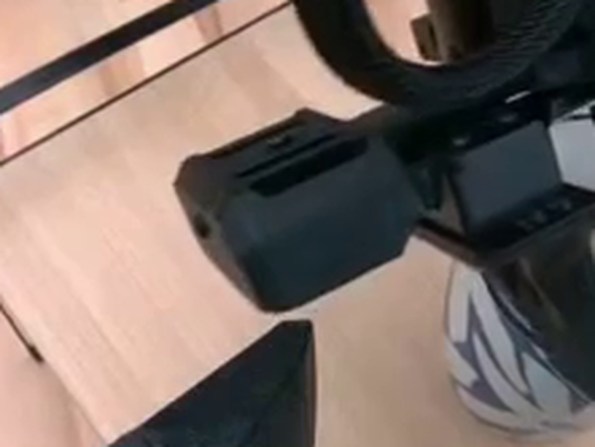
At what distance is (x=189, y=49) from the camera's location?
394mm

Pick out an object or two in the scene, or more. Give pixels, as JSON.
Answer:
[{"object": "white-grey patterned mug", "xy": [502, 346]}]

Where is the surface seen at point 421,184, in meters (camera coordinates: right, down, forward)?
(0.025, -0.008, 0.174)

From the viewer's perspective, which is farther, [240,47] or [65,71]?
[240,47]

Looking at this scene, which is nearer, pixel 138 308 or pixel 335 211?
pixel 335 211

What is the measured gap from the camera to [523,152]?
0.176 meters

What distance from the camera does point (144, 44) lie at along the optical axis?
0.380m

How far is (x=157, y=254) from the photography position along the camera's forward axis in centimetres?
35.7

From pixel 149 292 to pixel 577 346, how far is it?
0.187 meters

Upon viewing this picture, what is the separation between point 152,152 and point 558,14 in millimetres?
252

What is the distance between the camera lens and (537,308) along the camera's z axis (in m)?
0.206

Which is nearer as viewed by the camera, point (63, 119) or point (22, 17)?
point (63, 119)

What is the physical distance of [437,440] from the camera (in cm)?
32.2

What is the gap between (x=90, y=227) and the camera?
36.1 cm

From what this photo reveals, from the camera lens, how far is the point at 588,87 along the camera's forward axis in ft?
0.586

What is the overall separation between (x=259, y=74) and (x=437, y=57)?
0.202 metres

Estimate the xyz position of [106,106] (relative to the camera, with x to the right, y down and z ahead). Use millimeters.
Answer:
(-81, -51, 386)

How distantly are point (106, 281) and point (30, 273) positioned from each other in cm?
2.9
